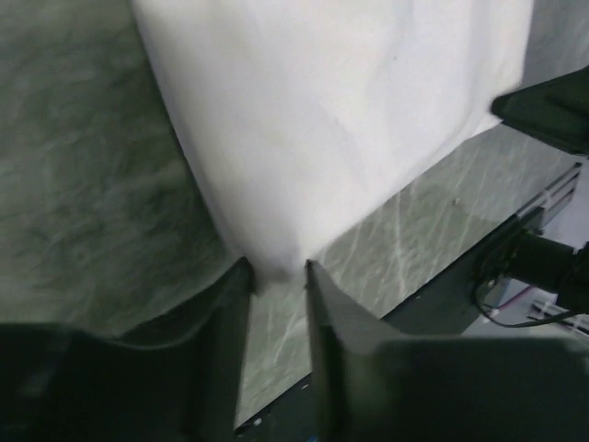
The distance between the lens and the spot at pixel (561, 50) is 38.2 centimetres.
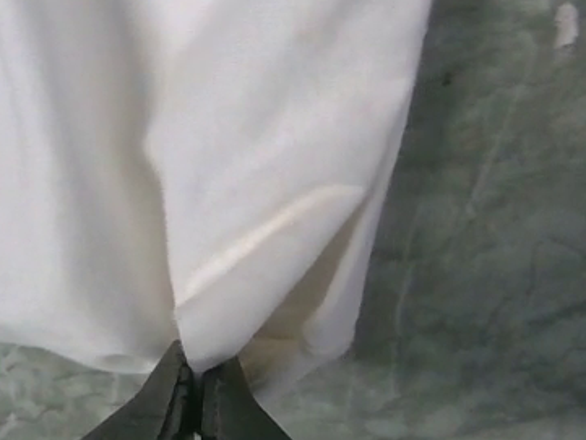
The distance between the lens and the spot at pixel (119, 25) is 13.7 centimetres.
